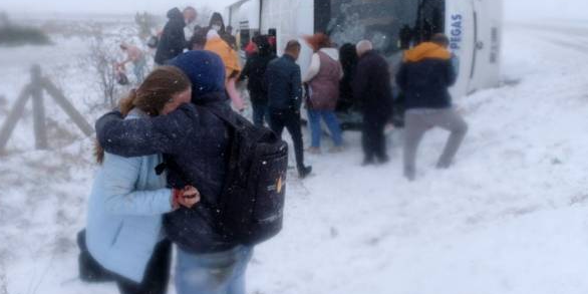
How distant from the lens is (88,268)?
3.46 metres

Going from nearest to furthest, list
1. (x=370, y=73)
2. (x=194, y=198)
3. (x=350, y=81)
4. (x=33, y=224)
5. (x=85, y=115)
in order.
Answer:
(x=194, y=198)
(x=33, y=224)
(x=370, y=73)
(x=350, y=81)
(x=85, y=115)

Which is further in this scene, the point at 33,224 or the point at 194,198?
the point at 33,224

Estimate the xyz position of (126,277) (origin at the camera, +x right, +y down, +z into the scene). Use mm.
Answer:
(-716, 560, 2192)

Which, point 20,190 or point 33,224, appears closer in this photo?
point 33,224

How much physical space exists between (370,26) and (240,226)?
6718 millimetres

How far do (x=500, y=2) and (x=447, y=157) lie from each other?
11.9ft

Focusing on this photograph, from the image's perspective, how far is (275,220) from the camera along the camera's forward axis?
2069 mm

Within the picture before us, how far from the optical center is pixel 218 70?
2.08 meters

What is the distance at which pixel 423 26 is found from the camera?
675cm

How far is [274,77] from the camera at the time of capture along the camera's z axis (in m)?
5.72

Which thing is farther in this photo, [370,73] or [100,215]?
[370,73]

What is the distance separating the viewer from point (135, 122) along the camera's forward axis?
1.89m

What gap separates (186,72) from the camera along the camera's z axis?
6.76 ft

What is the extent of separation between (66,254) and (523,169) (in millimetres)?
4134

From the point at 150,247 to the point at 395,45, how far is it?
6.46 meters

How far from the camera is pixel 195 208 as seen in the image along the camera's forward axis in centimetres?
201

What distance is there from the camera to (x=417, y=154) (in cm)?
618

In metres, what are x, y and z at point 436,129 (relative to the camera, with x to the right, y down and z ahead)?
(1.99, -0.24, 6.94)

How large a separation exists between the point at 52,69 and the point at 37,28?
385 centimetres

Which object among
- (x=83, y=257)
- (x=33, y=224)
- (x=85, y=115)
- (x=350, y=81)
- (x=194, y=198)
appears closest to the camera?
(x=194, y=198)

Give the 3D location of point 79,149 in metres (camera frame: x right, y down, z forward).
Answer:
(-3.11, 0.03, 7.45)

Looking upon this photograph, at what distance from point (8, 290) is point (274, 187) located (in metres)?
2.66
